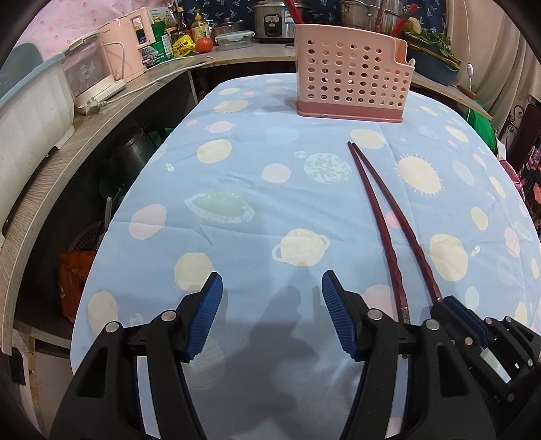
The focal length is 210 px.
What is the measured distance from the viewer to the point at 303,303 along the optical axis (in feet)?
0.45

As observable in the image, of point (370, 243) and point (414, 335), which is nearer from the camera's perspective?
point (414, 335)

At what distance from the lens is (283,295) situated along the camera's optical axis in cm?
14.2

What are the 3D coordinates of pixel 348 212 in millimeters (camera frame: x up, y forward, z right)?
(6, 179, 70)

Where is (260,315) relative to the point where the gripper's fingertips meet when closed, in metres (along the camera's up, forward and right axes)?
(-0.032, 0.004, -0.007)

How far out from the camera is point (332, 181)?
0.665ft

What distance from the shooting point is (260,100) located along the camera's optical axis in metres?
0.33

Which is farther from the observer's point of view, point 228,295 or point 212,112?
point 212,112

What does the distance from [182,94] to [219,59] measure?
6.54 inches

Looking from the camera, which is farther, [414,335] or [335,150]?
[335,150]

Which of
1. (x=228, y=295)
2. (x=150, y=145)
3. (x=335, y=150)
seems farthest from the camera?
(x=150, y=145)

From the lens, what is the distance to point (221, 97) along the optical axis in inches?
14.24

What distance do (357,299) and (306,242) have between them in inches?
3.25

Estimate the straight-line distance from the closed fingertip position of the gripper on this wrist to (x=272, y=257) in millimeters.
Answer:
30

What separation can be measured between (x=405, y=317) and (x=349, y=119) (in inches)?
10.91

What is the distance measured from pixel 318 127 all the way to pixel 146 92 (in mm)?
332

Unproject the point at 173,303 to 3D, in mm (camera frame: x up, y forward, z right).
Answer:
(-65, 141, -77)

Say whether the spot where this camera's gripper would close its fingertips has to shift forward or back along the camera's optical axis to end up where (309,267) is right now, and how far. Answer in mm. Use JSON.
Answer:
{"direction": "forward", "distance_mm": 23}

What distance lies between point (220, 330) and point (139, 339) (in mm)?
76

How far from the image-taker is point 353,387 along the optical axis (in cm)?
9.8

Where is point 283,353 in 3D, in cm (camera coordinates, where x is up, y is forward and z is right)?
(-8.9, 11.8, 0.8)

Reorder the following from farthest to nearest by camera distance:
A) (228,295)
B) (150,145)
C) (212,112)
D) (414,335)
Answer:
(150,145), (212,112), (228,295), (414,335)

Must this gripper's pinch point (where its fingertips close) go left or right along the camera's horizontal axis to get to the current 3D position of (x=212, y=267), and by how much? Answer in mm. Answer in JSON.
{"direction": "left", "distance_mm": 47}

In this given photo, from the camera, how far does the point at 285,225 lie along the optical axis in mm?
176

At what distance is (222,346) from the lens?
12.2 centimetres

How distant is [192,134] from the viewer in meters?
0.28

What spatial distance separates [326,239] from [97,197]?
68.1 cm
